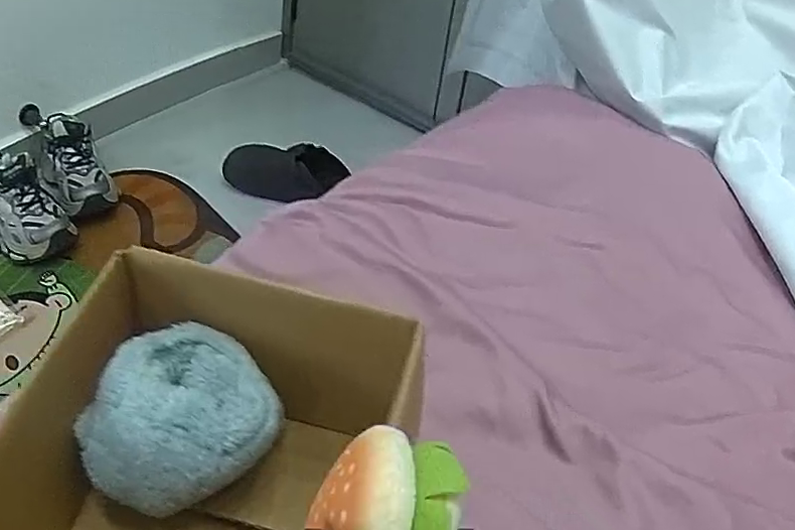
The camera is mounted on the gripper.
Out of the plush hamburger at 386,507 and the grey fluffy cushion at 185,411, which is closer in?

Should be the plush hamburger.

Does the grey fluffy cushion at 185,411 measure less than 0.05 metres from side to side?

Nope

